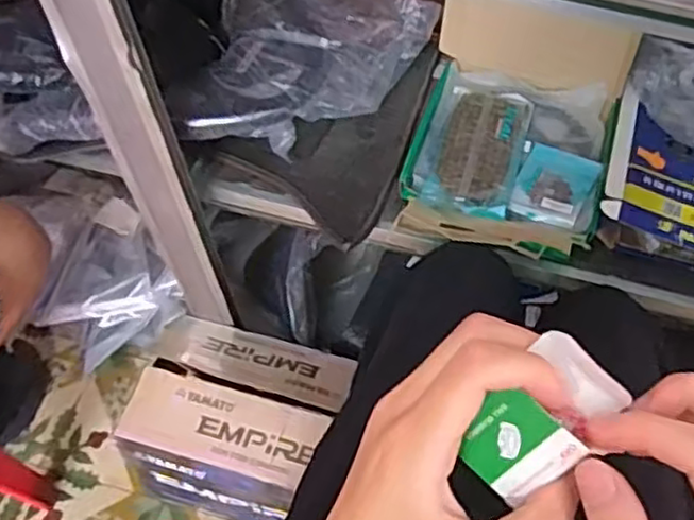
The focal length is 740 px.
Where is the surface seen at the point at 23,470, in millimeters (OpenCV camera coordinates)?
(-455, 304, 1176)

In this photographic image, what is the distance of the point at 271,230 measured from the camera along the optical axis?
1.220 meters

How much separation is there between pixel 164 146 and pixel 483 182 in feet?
1.108

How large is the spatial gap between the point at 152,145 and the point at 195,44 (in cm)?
14.2

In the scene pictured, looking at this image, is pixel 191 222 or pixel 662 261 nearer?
pixel 662 261

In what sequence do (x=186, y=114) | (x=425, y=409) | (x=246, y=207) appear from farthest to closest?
1. (x=246, y=207)
2. (x=186, y=114)
3. (x=425, y=409)

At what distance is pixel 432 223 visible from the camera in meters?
0.787

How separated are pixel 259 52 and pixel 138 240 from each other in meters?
0.418

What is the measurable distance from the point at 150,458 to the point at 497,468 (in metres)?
0.797

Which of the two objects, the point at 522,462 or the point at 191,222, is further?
the point at 191,222

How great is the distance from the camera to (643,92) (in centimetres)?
83.4

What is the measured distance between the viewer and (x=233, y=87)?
82.9 cm

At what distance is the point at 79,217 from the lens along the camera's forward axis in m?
1.166

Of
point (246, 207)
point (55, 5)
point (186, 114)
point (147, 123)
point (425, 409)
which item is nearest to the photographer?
point (425, 409)

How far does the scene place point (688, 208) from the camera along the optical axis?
0.749 m

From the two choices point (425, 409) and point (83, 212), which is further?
point (83, 212)

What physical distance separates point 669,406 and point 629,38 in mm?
679

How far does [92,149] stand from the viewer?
0.905 metres

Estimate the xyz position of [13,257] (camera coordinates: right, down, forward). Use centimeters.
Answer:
(-35.0, -0.4, 86.8)

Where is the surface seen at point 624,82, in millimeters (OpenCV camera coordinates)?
(339, -218, 857)

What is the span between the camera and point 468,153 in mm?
851

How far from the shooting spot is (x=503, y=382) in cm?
26.7

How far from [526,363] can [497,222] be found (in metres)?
0.542
